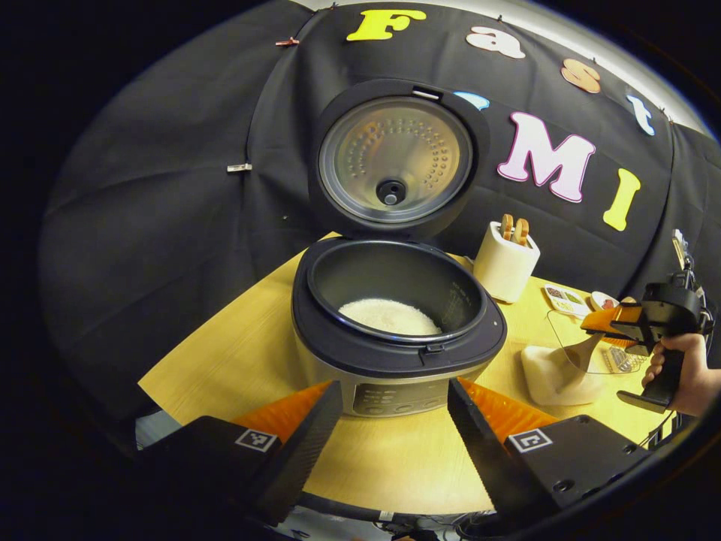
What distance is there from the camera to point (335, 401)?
122mm

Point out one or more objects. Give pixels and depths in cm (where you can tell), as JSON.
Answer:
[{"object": "spoon", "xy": [577, 352]}, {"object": "rice cooker", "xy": [396, 359], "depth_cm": 16.7}]

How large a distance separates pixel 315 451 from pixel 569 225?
94.5cm

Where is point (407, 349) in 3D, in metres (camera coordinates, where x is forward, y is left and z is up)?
(0.176, -0.035, -0.071)

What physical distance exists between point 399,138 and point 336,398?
312 millimetres

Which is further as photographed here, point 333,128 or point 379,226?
point 379,226

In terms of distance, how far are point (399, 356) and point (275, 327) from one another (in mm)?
270

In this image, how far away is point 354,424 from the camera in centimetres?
22.9

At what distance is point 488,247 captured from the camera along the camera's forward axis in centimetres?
50.2

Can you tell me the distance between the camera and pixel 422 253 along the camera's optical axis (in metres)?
0.337

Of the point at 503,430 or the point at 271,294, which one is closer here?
the point at 503,430

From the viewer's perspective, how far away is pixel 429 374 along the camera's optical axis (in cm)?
15.9

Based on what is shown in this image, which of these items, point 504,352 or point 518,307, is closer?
point 504,352

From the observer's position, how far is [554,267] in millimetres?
665

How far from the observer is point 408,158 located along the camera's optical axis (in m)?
0.281

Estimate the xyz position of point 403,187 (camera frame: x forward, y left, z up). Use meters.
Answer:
(0.305, -0.056, 0.129)

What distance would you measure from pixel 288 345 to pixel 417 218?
0.293 meters

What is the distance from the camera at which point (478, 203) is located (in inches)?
26.51
